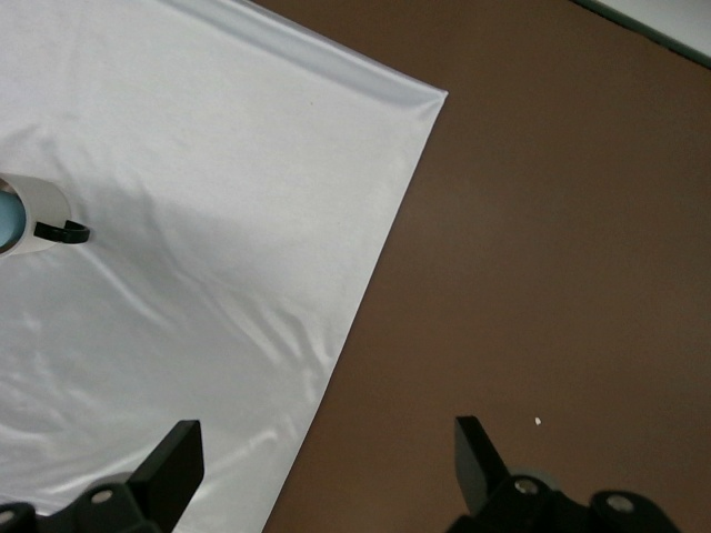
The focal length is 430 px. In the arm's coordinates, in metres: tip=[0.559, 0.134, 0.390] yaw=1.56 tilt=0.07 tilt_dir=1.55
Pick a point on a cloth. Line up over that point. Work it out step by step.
Cloth: at (233, 154)
Going straight down, the gripper lands at: (325, 279)
Gap right in the picture ≈ -0.111 m
Gap up in the picture ≈ 0.157 m
Picture right, in the arm's axes = (cos(yaw), sin(yaw)) = (cos(1.56), sin(1.56)) = (0.011, 1.000)
Picture up, in the arm's axes = (-sin(yaw), cos(yaw)) = (-1.000, 0.011)
Move = gap right × picture right + gap up × picture up = -0.111 × (0.011, 1.000) + 0.157 × (-1.000, 0.011) = (-0.158, -0.109) m
Target = tip + move = (0.559, 0.134) + (-0.158, -0.109) = (0.401, 0.025) m
Length of the move = √((-0.158)² + (-0.109)²) = 0.192 m
Lined up to begin with (within 0.02 m)? 0.192 ≥ 0.02, so no
